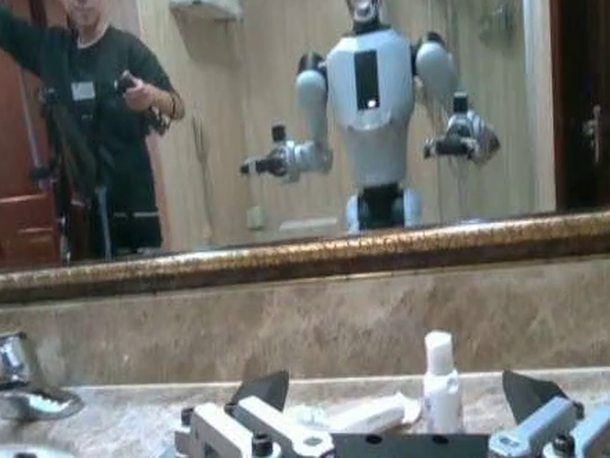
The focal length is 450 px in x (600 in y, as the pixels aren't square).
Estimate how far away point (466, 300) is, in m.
0.677
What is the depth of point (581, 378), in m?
0.644
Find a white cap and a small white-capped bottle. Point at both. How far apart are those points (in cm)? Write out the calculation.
White cap: pixel (439, 342), depth ≈ 45.6 cm
Small white-capped bottle: pixel (441, 393), depth ≈ 45.7 cm
Gap in the image plane ≈ 3.9 cm
Depth gap = 45.7 − 45.6 = 0.1 cm
Distance = √(gap in the image plane² + depth gap²) = √(3.9² + 0.1²) = 3.9 cm
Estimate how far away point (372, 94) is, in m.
1.434
